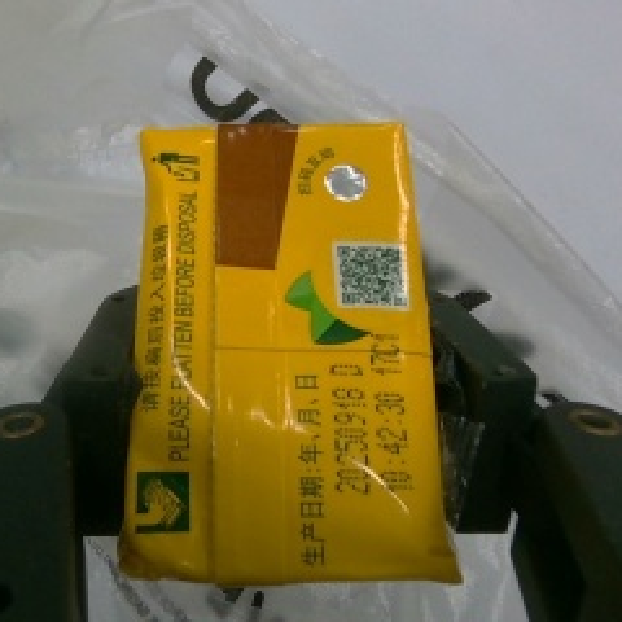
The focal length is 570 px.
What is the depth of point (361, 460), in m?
0.074
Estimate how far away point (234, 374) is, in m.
0.078
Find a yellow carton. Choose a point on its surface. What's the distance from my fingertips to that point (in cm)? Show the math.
Where the fingertips would meet: at (287, 343), depth ≈ 11.2 cm
Yellow carton: at (283, 483), depth ≈ 7.3 cm
Ahead = object depth − fingertip depth = 7.3 − 11.2 = -3.9 cm
Right of the fingertips ≈ -0.3 cm
Down from the fingertips ≈ 1.6 cm
Distance = √(ahead² + right² + down²) = √((-3.9)² + (-0.3)² + 1.6²) = 4.2 cm
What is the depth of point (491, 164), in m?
0.202
